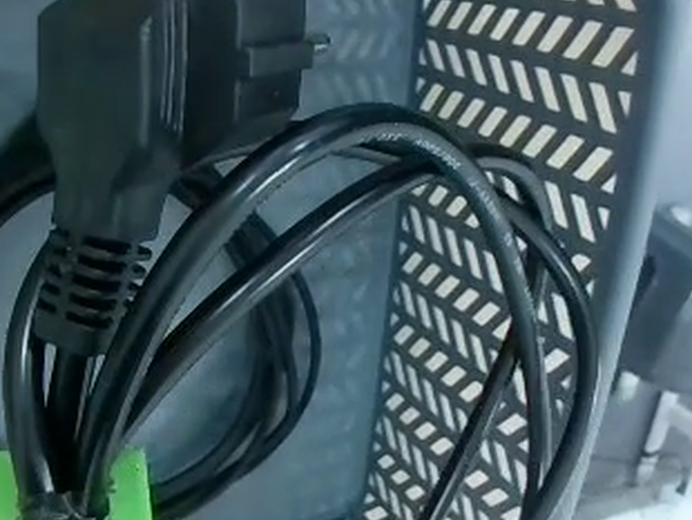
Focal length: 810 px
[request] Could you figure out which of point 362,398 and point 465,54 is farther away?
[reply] point 362,398
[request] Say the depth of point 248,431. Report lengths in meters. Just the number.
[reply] 0.332
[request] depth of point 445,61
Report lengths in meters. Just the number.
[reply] 0.296
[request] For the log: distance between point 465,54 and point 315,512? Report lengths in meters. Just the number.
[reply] 0.224
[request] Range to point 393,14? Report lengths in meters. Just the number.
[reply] 0.298
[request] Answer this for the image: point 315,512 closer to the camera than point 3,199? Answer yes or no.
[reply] No.
